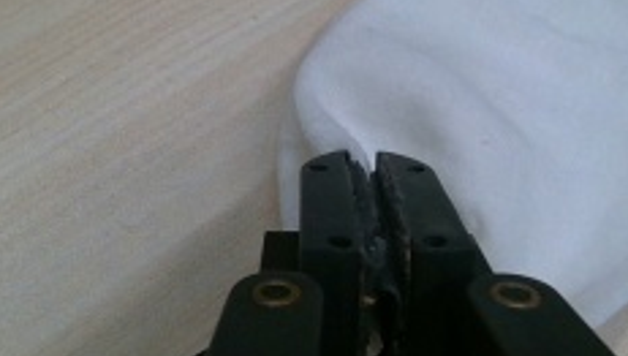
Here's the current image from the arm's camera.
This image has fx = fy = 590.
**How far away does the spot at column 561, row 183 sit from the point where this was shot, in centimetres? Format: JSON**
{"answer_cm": 11.5}

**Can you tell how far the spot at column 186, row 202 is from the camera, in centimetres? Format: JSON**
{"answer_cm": 12.0}

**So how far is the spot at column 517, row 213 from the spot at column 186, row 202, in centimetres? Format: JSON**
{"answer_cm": 6.5}

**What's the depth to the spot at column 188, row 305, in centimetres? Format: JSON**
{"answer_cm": 11.3}

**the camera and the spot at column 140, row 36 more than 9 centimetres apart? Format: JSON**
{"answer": true}

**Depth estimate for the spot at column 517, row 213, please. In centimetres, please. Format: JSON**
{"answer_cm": 10.8}

